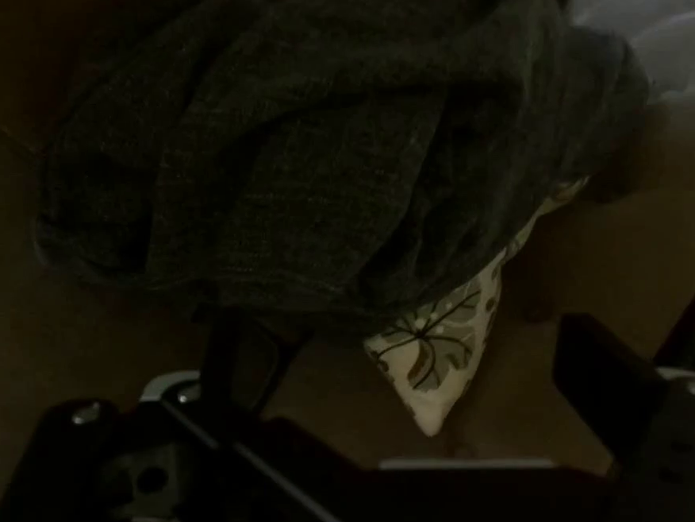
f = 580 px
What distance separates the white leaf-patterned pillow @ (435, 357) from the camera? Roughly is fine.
Estimated at 52cm.
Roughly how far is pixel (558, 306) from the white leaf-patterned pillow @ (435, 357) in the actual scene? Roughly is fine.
They're about 15cm apart.
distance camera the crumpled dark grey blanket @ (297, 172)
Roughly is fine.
Maybe 42cm.
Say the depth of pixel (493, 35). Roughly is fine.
It's roughly 43cm from the lens.
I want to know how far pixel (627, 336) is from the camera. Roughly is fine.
It's 54cm away.
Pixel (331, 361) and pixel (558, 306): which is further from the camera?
Pixel (331, 361) is the farther one.
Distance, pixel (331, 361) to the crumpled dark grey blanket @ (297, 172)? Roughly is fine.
It comes to 33cm.
